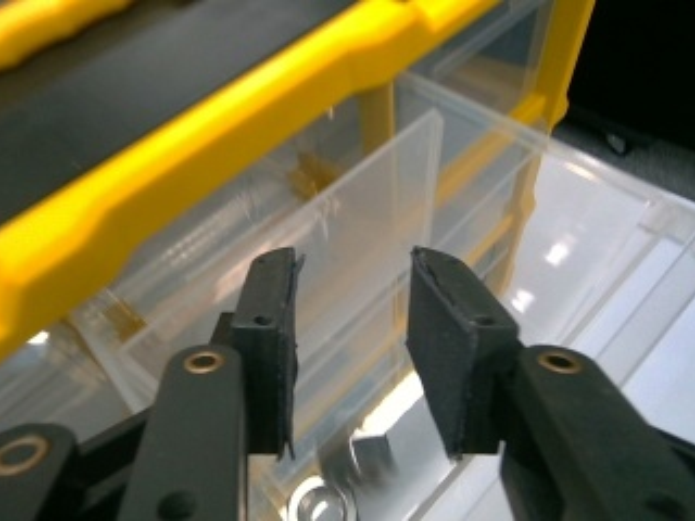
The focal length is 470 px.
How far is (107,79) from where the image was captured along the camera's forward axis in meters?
0.13

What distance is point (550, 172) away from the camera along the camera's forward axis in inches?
5.13

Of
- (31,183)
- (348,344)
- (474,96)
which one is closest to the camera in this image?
(31,183)

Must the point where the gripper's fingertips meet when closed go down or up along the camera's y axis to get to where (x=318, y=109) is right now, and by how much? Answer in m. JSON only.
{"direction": "up", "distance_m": 0.049}

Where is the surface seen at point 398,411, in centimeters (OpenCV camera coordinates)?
(3.9, 11.9, 37.5)

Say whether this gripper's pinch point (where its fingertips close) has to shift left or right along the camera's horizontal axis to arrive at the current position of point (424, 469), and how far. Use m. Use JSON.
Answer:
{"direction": "right", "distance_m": 0.056}

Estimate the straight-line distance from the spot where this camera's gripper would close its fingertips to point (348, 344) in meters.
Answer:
0.14

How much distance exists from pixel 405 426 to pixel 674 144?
1125 mm

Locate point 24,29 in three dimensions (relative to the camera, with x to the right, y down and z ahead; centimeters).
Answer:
(-12.6, -9.1, 17.1)

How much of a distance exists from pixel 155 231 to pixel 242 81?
45mm

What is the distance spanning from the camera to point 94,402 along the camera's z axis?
4.90 inches

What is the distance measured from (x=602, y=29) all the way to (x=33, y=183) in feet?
4.04

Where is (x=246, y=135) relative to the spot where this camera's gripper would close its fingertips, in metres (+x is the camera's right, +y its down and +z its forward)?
(-0.026, -0.038, 0.005)

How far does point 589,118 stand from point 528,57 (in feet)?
3.80

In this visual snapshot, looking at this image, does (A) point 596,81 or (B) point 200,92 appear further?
(A) point 596,81

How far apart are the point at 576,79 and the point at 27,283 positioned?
4.377 feet

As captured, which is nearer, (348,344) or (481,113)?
(481,113)

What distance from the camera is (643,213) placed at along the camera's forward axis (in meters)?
0.11

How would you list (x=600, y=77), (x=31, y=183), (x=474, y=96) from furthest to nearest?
1. (x=600, y=77)
2. (x=474, y=96)
3. (x=31, y=183)

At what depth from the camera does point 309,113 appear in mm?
131

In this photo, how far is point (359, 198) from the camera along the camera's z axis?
14.4cm

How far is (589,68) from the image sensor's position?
1144 millimetres

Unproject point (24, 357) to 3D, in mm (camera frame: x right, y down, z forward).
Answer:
(-75, 23, 102)

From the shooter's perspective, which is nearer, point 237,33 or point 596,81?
point 237,33

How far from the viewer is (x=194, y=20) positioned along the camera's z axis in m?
0.14

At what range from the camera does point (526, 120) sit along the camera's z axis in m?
0.26

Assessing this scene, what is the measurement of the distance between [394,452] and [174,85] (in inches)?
12.47
